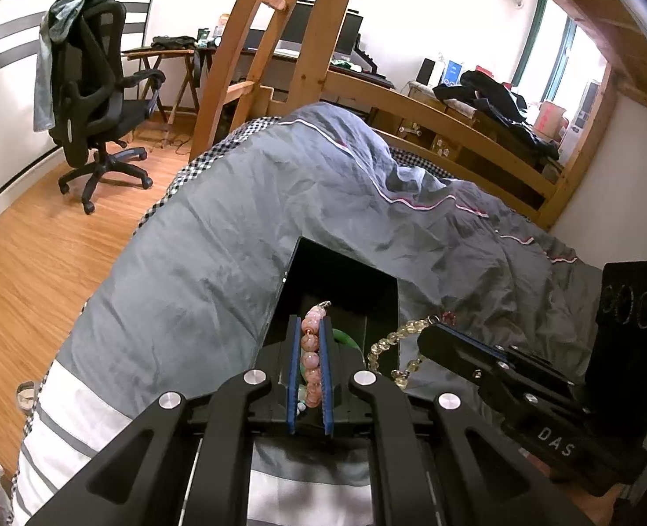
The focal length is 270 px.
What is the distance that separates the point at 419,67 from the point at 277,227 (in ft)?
6.275

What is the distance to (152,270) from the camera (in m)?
0.215

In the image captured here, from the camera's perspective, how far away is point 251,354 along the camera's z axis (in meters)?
0.235

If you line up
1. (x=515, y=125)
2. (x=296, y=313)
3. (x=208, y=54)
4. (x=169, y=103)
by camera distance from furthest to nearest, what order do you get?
(x=169, y=103) > (x=208, y=54) > (x=515, y=125) > (x=296, y=313)

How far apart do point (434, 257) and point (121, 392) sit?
42.6 centimetres

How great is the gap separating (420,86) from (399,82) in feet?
0.802

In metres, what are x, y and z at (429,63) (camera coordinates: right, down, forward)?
(0.744, -1.357, 1.388)

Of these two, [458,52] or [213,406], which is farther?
[458,52]

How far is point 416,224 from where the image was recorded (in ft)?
1.450

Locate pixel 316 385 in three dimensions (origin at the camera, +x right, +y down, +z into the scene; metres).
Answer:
(-0.003, 0.053, 0.109)

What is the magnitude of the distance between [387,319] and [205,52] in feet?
5.777

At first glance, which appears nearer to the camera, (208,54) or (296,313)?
(296,313)

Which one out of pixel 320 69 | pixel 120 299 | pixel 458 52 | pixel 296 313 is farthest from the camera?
pixel 458 52

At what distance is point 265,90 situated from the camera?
2.340 feet

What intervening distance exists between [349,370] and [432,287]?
1.054 ft

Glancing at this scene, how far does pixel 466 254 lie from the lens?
0.443m

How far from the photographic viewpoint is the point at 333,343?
0.323ft

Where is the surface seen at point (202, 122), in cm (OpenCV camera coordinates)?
(-26.6, -31.4, 50.5)

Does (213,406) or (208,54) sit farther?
(208,54)

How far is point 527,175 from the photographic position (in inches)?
30.85

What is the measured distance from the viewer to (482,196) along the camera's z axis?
23.87 inches

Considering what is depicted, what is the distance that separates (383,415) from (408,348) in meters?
0.264

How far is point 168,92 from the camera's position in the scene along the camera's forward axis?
1.636m
